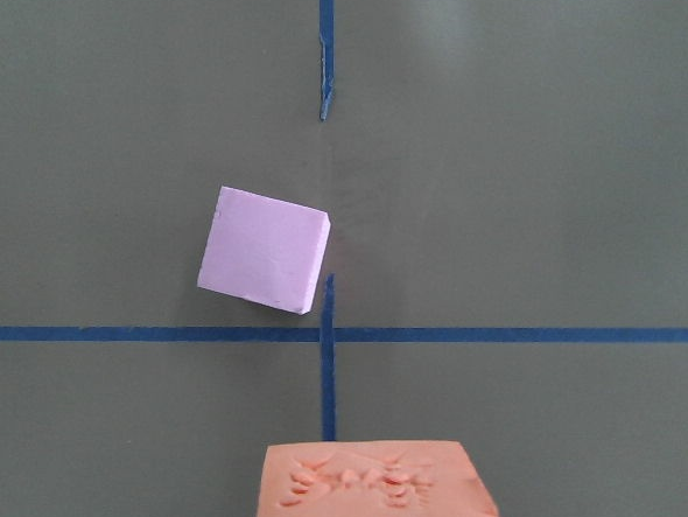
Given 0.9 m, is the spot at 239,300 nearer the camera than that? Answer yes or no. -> yes
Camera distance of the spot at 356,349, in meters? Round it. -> About 0.37 m.
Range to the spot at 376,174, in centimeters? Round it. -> Roughly 37 cm.
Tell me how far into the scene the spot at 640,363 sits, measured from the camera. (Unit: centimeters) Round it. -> 37 cm from the camera.
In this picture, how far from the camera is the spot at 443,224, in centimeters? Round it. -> Somewhere near 37 cm.
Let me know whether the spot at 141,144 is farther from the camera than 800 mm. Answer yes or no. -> no
